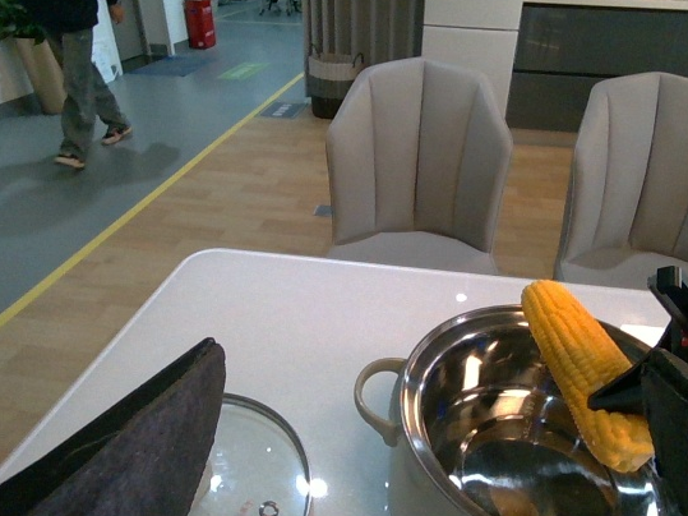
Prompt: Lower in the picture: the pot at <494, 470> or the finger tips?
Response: the pot at <494, 470>

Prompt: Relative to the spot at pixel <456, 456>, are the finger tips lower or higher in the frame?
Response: higher

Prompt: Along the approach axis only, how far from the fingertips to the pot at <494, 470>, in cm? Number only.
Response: 21.0

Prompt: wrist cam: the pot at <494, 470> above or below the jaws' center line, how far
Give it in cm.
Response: 31.3 down

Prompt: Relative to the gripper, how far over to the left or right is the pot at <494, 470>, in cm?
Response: 8.7 right

